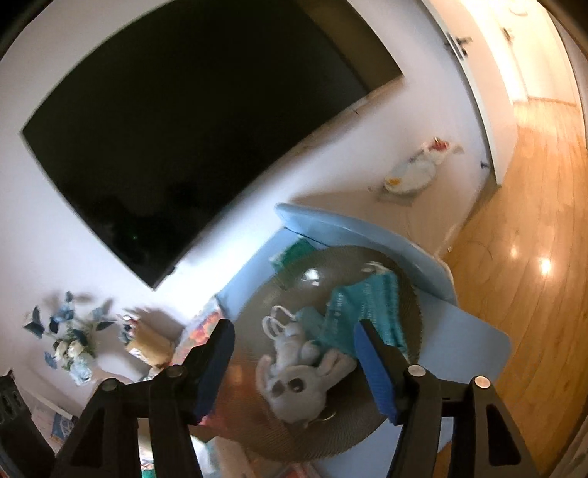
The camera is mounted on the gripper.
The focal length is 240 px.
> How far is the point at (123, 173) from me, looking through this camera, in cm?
36.9 cm
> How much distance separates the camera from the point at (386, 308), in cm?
22.2 cm
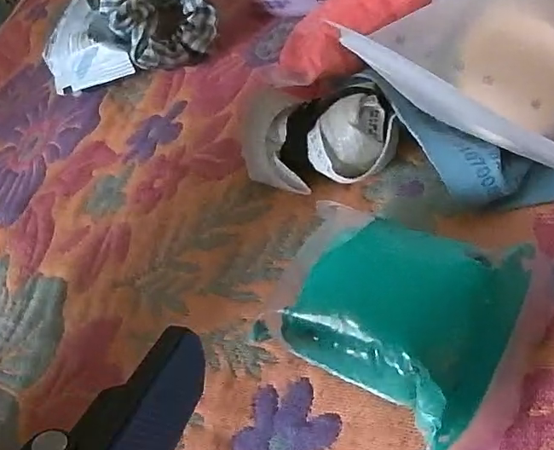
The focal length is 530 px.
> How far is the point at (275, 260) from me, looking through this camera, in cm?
16.5 cm
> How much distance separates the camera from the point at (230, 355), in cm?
15.2 cm
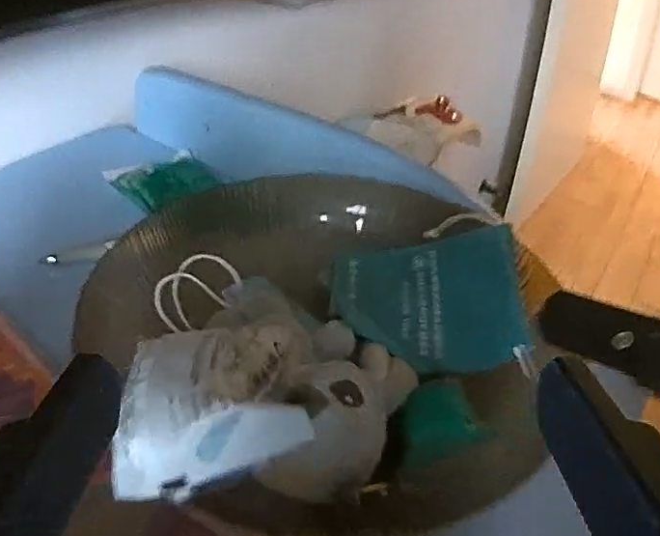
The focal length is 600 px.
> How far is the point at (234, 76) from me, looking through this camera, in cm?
74.6 cm
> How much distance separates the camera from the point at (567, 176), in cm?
234.5 cm
